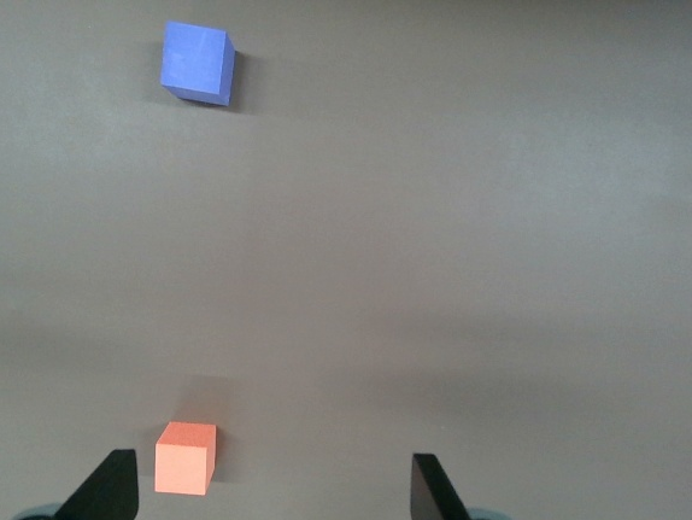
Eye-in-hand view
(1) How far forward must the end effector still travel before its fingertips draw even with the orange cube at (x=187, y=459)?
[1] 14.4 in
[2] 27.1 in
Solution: 1
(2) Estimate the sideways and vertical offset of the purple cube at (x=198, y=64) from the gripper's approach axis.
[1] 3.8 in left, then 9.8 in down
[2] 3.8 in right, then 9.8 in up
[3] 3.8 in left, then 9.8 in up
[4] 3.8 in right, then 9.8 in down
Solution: 3
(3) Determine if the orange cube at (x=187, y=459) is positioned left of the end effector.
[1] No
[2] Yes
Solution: 2
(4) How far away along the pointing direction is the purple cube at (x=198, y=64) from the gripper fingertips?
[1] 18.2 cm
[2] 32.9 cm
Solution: 2
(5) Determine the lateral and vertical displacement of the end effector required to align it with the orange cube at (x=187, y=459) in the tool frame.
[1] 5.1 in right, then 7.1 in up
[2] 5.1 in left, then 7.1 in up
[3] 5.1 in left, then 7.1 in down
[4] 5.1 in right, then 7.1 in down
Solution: 3
